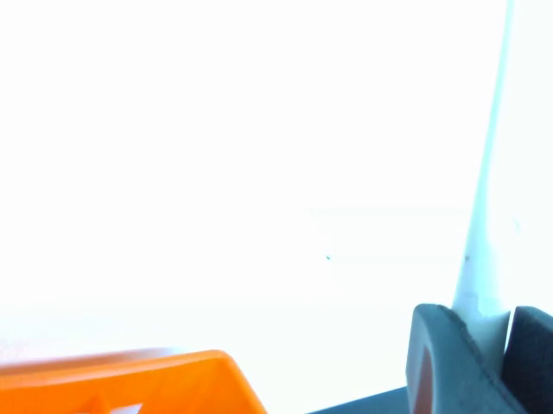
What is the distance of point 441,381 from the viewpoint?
81 mm

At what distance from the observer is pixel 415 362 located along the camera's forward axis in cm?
11.0

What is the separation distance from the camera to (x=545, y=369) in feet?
0.309

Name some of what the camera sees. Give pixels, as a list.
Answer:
- slim white knife (484, 233)

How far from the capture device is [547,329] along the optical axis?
3.84 inches

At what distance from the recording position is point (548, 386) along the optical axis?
93mm

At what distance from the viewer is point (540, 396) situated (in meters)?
0.096

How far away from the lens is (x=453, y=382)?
0.080 m
